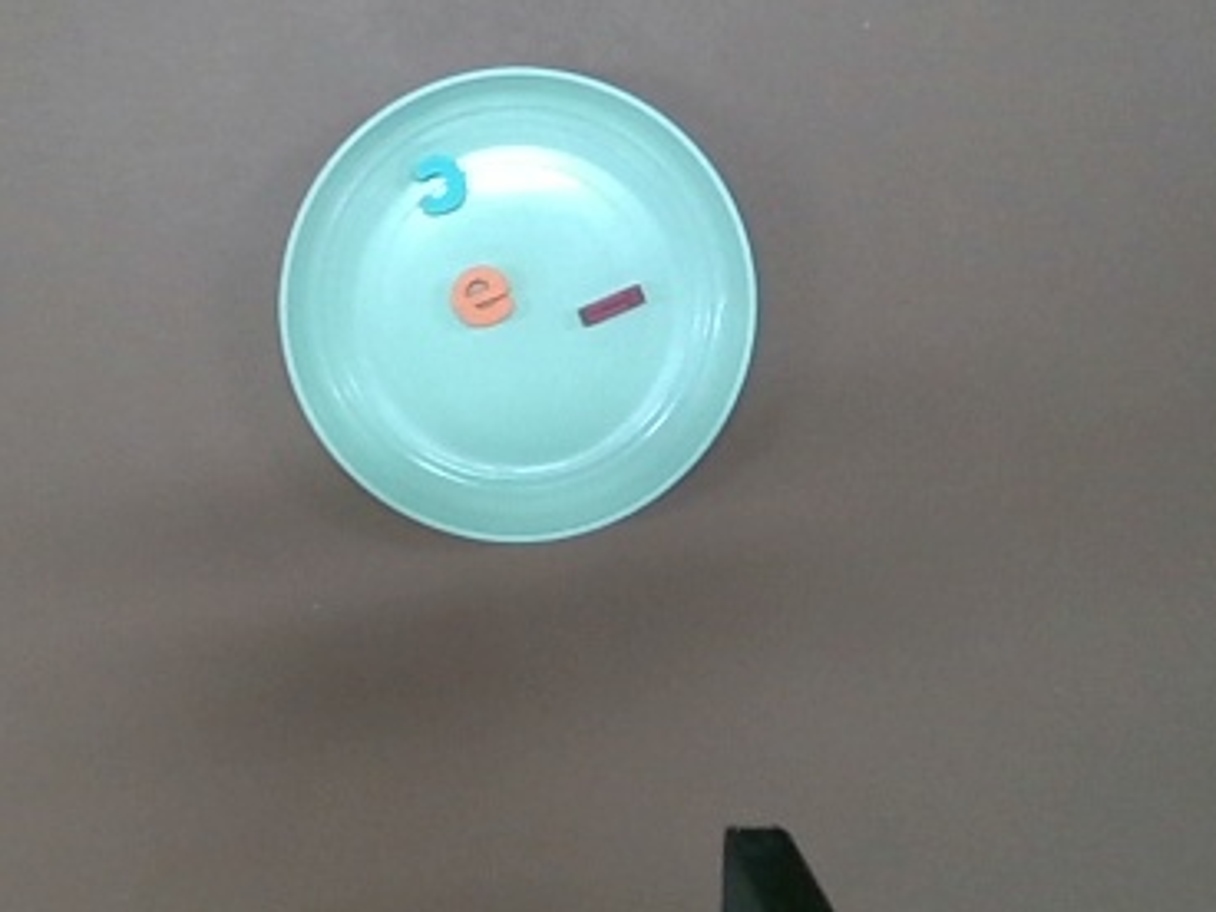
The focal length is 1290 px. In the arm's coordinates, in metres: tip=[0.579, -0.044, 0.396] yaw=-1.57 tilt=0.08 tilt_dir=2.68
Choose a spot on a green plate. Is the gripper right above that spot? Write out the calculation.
Green plate: at (527, 424)
Spot straight below the gripper: (436, 374)
Offset right in the picture ~ 0.038 m
Offset up in the picture ~ -0.023 m
Picture right, in the arm's axes = (cos(yaw), sin(yaw)) = (cos(-1.57), sin(-1.57)) = (0.001, -1.000)
Picture up, in the arm's axes = (-sin(yaw), cos(yaw)) = (1.000, 0.001)
Move = offset right * picture right + offset up * picture up = 0.038 * (0.001, -1.000) + (-0.023) * (1.000, 0.001) = (-0.023, -0.038) m
Target = tip + move = (0.579, -0.044) + (-0.023, -0.038) = (0.556, -0.082) m
Distance to move = sqrt((-0.023)**2 + (-0.038)**2) = 0.044 m
Lined up (within 0.02 m)? 0.044 >= 0.02, so no
